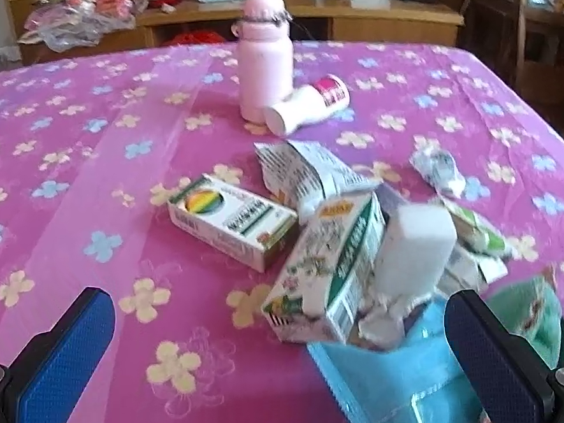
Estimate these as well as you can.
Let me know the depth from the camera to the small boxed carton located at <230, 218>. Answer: Its depth is about 31.3 cm.
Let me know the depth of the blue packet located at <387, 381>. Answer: Its depth is about 16.9 cm.
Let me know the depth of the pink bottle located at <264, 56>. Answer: Its depth is about 44.5 cm.
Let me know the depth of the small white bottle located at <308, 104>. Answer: Its depth is about 46.8 cm.
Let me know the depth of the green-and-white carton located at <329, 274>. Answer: Its depth is about 23.6 cm.
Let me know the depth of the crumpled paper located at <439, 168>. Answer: Its depth is about 36.9 cm.
